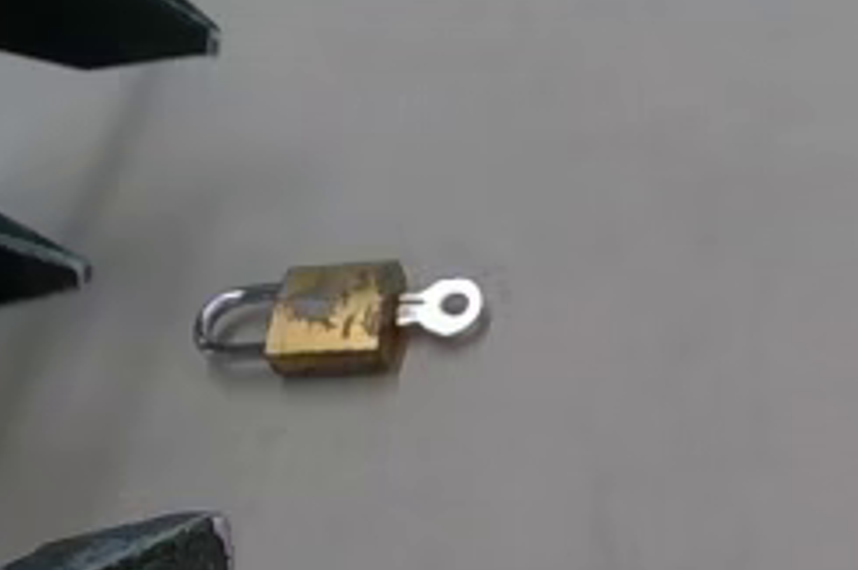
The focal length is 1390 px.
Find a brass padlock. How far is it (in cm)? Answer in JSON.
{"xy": [337, 316], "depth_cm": 26.3}
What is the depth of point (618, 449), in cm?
24.1
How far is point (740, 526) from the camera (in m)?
0.228
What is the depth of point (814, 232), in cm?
26.6
